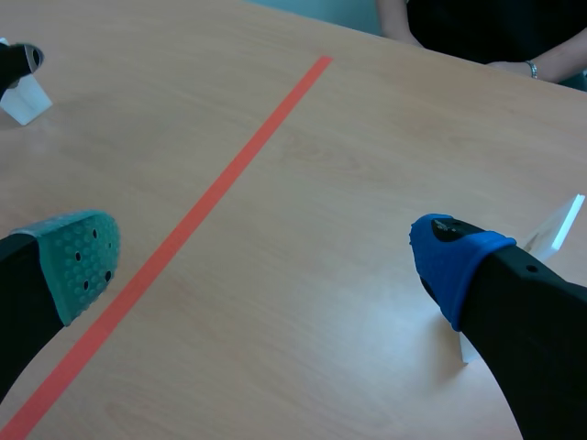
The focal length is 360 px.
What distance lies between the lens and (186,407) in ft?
0.990

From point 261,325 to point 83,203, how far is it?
249 millimetres

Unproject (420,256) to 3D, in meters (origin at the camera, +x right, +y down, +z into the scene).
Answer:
(0.038, 0.012, 0.113)

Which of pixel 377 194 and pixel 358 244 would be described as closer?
pixel 358 244

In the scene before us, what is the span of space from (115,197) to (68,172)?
75 millimetres

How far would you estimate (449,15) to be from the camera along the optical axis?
72.2 centimetres

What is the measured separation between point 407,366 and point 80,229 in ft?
1.023

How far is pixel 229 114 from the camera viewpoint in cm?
48.9

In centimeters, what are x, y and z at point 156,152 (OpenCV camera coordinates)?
(-17.9, -8.2, 44.8)

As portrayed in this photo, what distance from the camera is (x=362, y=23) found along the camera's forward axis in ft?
3.506

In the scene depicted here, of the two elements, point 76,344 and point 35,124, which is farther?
point 35,124

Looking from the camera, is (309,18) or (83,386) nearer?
(83,386)

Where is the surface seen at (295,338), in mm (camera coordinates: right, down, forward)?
(-3, 113, 337)

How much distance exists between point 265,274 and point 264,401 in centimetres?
11.8

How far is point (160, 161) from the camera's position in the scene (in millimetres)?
440

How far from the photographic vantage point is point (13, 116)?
0.449m

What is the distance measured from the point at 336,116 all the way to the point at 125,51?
35.1 cm

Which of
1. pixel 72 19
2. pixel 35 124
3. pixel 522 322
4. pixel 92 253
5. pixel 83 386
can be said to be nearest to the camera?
pixel 522 322

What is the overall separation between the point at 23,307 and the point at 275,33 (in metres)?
0.608

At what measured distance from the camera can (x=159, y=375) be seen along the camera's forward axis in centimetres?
31.4

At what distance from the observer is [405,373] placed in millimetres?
325

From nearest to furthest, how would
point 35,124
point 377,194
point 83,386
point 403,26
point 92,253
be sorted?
point 92,253, point 83,386, point 377,194, point 35,124, point 403,26

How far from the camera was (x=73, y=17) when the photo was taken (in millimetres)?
602
